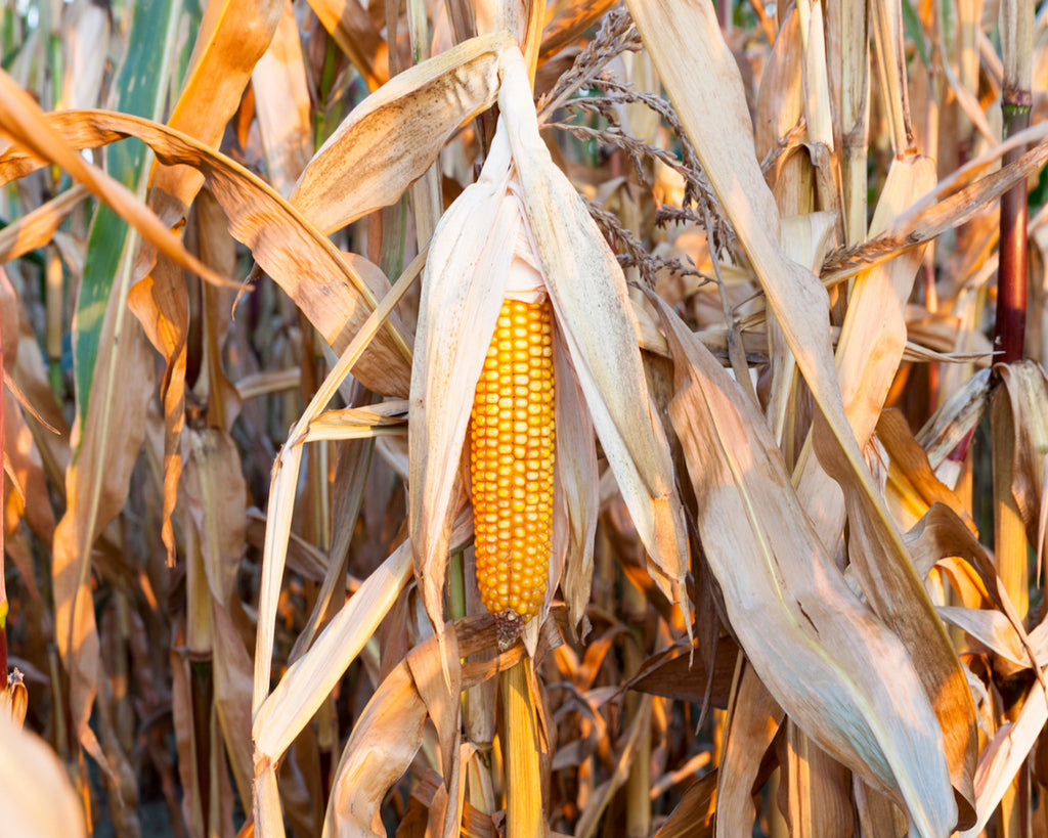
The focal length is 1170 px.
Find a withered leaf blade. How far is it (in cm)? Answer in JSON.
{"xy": [397, 133], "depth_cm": 63.6}
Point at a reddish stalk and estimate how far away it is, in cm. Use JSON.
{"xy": [1012, 241], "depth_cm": 82.2}
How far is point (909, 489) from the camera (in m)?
0.79
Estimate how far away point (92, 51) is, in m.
1.01
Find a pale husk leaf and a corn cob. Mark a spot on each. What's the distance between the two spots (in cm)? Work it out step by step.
Pale husk leaf: pixel (600, 336), depth ≈ 59.6 cm
Corn cob: pixel (515, 466), depth ≈ 61.0 cm
Offset across the image ≈ 7.9 cm
Depth offset = 61.0 − 59.6 = 1.4 cm
Total distance = √(offset across the image² + depth offset²) = √(7.9² + 1.4²) = 8.0 cm
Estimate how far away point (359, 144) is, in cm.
63.1
